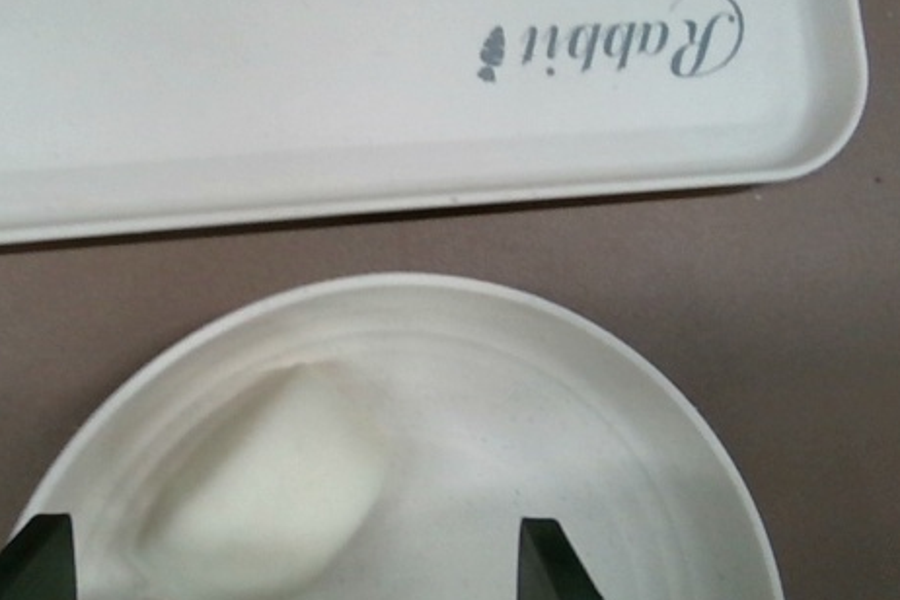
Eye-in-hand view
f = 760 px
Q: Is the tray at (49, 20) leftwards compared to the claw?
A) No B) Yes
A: B)
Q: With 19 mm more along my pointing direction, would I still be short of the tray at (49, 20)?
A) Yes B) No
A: A)
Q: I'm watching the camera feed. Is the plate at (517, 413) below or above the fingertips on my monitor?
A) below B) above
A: B)
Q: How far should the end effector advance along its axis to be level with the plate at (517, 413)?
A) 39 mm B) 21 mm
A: A)
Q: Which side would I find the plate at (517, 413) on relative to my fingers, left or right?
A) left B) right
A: B)
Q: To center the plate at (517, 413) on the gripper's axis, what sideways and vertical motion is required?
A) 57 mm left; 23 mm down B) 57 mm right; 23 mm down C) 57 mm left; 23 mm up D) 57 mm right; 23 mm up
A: D)
